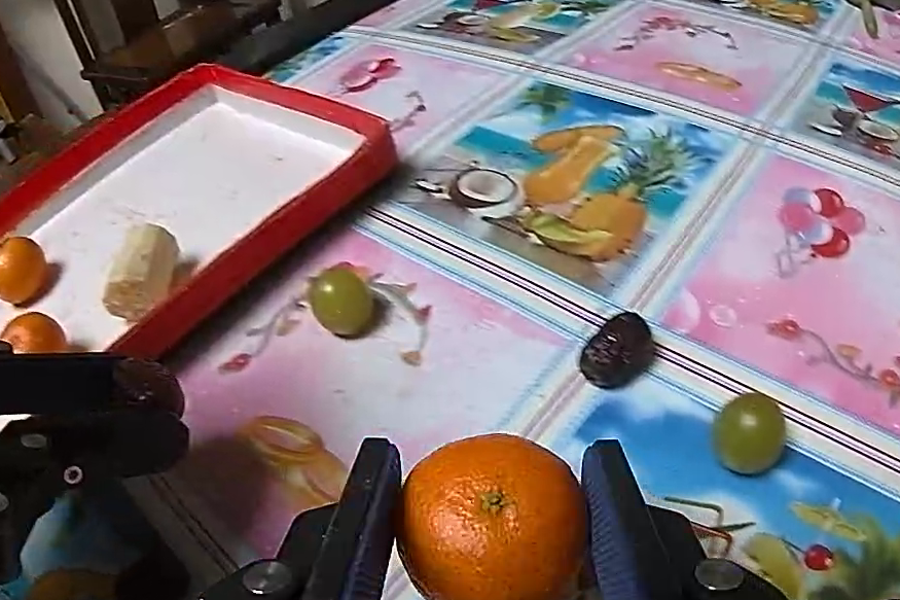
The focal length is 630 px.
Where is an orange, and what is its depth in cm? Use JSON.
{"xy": [492, 529], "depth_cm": 10.2}
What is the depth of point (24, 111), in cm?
155.6
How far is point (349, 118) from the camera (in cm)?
30.8
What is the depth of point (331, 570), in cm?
8.1
